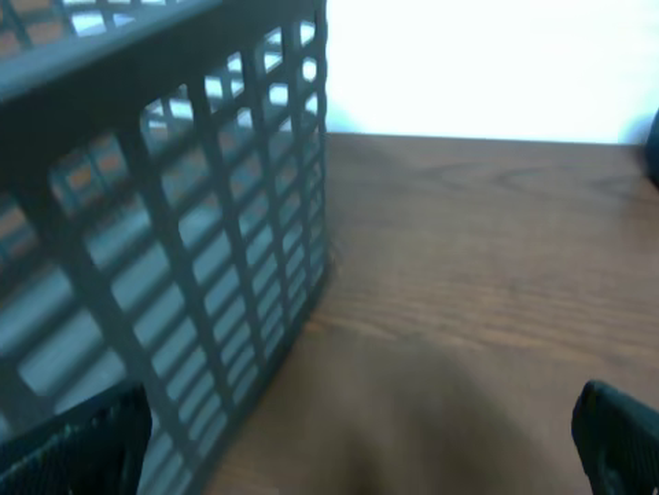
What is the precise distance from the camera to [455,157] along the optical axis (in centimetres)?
56.6

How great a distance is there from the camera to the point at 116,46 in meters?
0.133

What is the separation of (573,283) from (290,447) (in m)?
0.280

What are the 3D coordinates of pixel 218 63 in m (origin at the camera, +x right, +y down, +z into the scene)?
(-0.043, -0.072, 0.177)

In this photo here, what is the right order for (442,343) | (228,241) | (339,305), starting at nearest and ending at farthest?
(228,241), (442,343), (339,305)

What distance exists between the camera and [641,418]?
7.1 cm

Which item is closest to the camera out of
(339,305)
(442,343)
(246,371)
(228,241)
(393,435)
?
(228,241)

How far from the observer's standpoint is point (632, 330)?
344mm

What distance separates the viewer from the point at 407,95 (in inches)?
23.49

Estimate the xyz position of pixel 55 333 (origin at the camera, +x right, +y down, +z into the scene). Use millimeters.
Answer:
(-85, 27, 144)

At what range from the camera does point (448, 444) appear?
29.8 cm

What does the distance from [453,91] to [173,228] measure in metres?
0.495

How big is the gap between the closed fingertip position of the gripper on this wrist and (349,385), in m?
0.255

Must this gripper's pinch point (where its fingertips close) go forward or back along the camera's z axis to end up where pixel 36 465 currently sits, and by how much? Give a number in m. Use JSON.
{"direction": "back", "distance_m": 0.025}

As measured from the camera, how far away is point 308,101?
25.7cm

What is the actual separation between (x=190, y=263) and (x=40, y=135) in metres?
0.086

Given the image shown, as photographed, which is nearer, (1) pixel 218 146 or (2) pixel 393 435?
(1) pixel 218 146

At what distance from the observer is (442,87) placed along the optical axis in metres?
0.576

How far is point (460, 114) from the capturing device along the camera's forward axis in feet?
1.944

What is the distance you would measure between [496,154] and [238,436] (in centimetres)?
44.8

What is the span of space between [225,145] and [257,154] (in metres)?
0.028

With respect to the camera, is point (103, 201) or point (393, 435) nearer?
point (103, 201)

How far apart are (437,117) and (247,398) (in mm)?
457

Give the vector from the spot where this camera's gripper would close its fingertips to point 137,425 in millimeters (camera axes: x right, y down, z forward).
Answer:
(-47, 5, 5)

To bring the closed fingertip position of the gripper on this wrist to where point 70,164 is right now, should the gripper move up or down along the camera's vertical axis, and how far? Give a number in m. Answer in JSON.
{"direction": "up", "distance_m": 0.057}

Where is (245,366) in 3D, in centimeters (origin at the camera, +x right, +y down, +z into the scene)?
(-5.3, 7.5, 28.4)

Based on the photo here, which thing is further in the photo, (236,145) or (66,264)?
(236,145)
